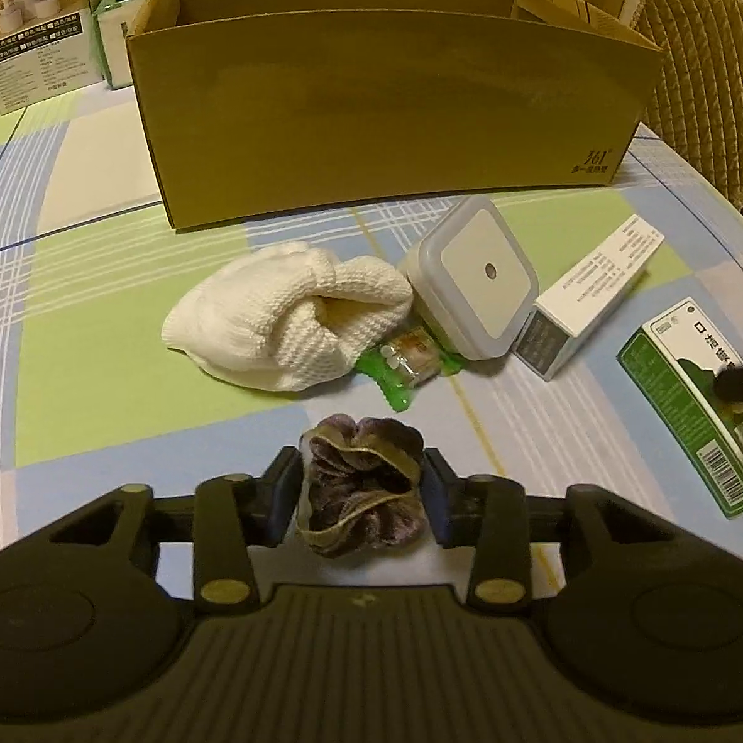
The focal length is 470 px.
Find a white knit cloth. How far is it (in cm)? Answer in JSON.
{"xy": [286, 317], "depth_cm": 17.8}
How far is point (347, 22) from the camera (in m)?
0.18
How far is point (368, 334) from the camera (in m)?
0.21
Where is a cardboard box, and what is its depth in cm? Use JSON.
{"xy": [300, 79], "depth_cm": 20.3}
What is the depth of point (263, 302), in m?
0.17
